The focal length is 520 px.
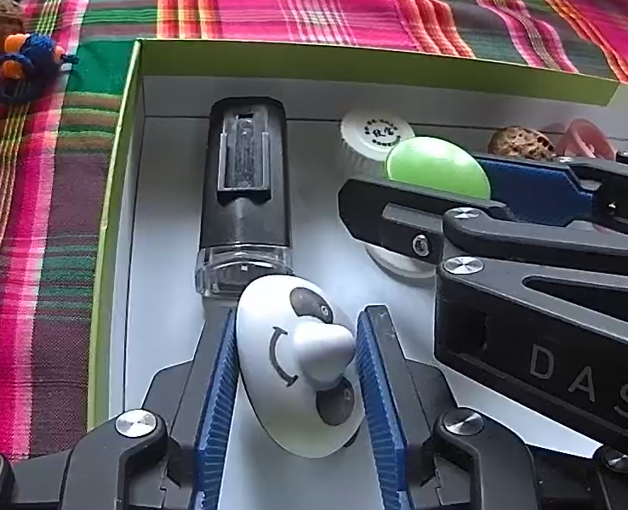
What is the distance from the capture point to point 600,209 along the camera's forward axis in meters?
0.134

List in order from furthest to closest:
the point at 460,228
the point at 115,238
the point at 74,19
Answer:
1. the point at 74,19
2. the point at 115,238
3. the point at 460,228

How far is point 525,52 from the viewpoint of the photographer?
0.879 ft

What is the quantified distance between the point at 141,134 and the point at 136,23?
7.9 cm

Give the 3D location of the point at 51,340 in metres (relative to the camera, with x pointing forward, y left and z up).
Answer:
(0.131, 0.072, -0.025)

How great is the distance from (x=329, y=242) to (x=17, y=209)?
0.340ft

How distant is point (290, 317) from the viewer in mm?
118

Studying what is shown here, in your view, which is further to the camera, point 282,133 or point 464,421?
point 282,133

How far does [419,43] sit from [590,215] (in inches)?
5.91

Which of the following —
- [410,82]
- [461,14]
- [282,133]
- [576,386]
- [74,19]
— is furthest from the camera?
[461,14]

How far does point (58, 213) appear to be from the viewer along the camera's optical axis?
0.506ft

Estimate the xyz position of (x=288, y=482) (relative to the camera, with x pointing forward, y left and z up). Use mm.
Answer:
(124, 6, -58)

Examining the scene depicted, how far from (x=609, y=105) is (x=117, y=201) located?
0.212 meters

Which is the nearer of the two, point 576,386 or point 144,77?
point 576,386

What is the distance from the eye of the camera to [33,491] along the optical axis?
68mm

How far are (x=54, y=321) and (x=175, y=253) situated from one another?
0.138 ft

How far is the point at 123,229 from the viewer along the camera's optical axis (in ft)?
0.454

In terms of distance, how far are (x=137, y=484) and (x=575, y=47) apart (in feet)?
1.076

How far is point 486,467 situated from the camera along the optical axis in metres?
0.072

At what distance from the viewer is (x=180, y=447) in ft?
0.254

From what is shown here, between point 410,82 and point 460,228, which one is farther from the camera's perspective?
point 410,82

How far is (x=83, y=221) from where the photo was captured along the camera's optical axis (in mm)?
155

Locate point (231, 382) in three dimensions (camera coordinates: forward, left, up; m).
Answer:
(0.107, 0.017, -0.027)
